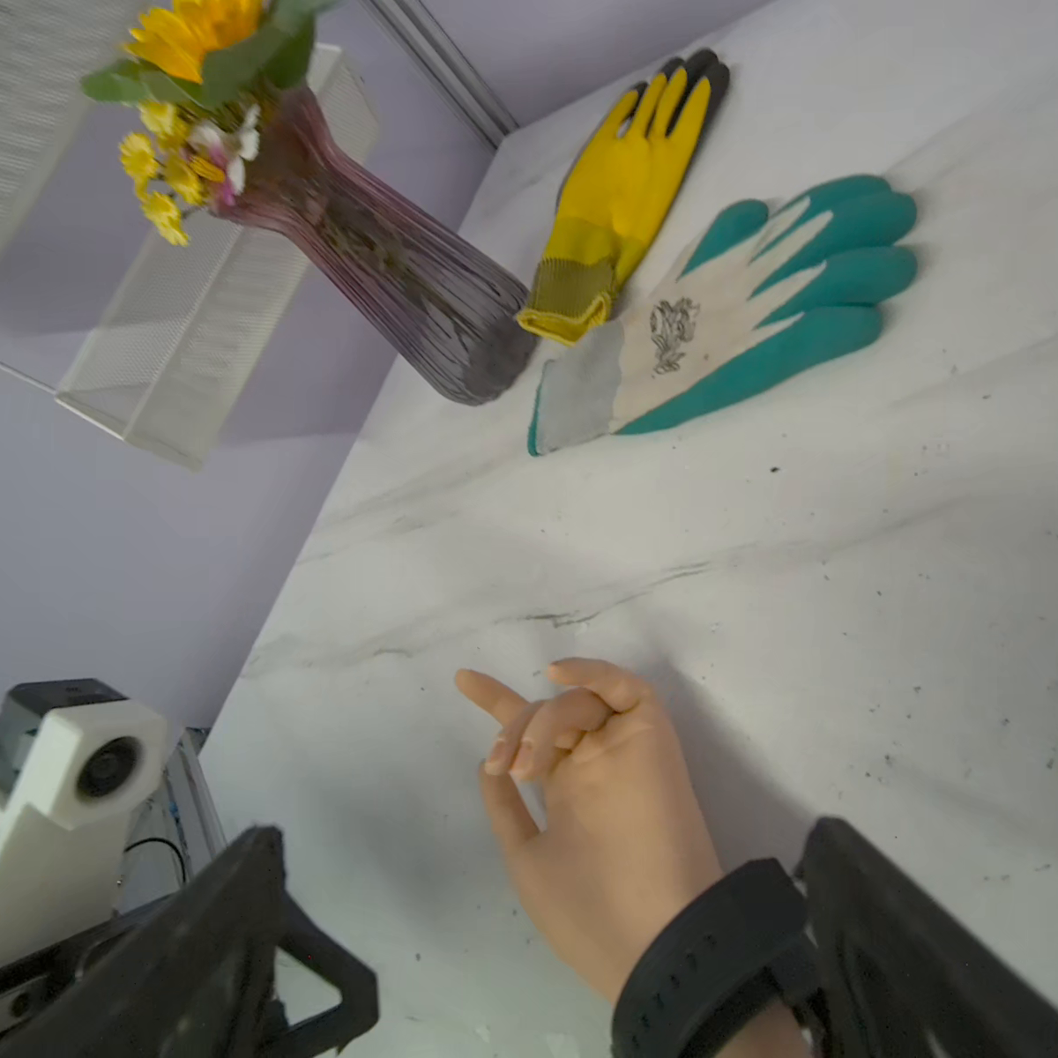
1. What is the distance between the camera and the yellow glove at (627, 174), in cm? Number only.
42.7
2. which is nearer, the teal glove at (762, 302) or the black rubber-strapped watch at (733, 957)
black rubber-strapped watch
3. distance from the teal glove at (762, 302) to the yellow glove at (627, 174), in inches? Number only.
7.7
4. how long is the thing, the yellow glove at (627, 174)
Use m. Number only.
0.208
